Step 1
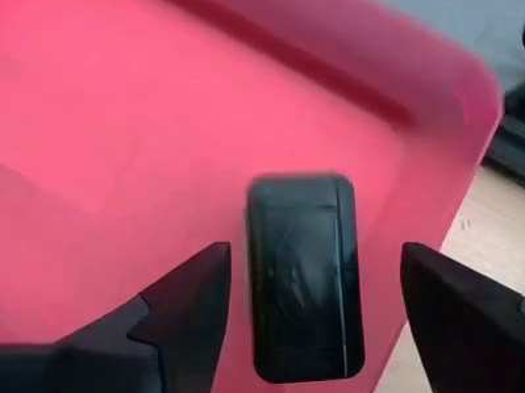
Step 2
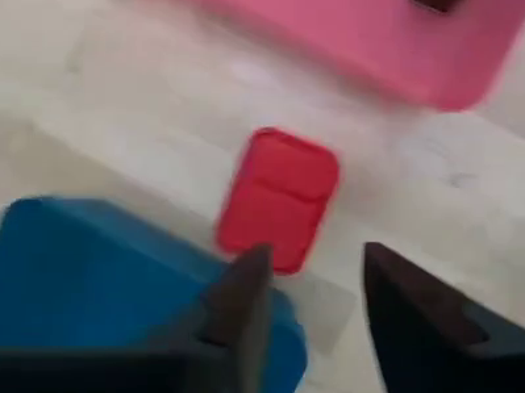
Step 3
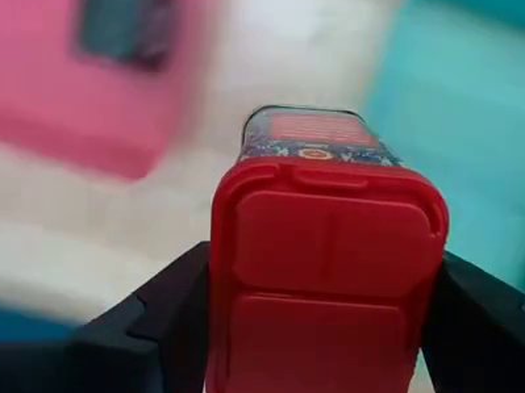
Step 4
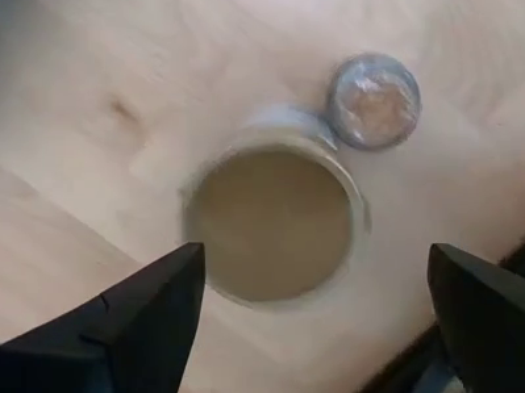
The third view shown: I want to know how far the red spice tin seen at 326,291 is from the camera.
87 millimetres
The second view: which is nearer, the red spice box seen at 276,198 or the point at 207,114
The red spice box seen at 276,198
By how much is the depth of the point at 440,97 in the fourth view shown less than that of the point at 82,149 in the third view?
95 millimetres
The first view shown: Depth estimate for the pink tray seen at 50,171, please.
202 millimetres
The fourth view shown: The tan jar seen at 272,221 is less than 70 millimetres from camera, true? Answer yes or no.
No
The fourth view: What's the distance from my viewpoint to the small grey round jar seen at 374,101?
174 millimetres
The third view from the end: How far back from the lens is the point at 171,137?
291 millimetres
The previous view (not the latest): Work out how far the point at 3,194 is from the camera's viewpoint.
326 millimetres
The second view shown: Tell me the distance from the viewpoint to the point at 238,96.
282 millimetres
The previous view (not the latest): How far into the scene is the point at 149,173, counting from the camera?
324 millimetres
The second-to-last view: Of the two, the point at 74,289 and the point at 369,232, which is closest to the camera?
The point at 369,232
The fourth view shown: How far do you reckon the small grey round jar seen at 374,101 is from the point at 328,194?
62 millimetres
